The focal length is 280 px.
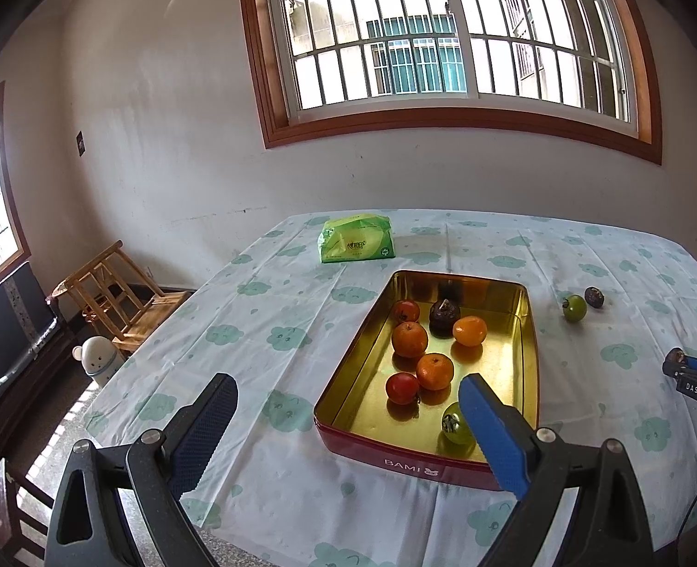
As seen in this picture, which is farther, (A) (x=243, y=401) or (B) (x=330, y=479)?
(A) (x=243, y=401)

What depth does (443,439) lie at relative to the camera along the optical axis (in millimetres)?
213

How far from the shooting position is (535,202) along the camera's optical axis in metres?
0.777

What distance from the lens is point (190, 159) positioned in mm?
1126

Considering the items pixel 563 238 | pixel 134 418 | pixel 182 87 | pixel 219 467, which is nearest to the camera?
pixel 219 467

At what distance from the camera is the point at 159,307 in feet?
3.768

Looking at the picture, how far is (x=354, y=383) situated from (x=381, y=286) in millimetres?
189

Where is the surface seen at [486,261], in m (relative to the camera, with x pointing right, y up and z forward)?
(0.243, 0.041, 0.458)

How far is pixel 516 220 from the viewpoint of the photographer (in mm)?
600

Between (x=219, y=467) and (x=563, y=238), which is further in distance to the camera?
(x=563, y=238)

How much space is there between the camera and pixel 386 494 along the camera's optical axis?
17.8 cm

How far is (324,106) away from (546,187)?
859 millimetres

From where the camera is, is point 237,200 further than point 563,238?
Yes

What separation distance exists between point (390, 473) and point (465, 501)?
0.225 ft

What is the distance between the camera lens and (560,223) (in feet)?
1.871

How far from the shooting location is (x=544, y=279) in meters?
0.387

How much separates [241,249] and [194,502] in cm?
124.3

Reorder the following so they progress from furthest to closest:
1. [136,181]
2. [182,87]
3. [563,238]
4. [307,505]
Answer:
[136,181] > [182,87] > [563,238] > [307,505]

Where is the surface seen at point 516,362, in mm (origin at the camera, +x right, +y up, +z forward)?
(188, -86, 268)

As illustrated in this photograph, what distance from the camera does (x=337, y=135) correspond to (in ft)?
2.937

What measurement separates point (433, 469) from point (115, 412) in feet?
1.308

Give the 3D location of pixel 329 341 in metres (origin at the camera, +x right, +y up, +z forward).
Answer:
(-0.023, -0.072, 0.347)

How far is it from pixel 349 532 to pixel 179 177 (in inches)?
60.95
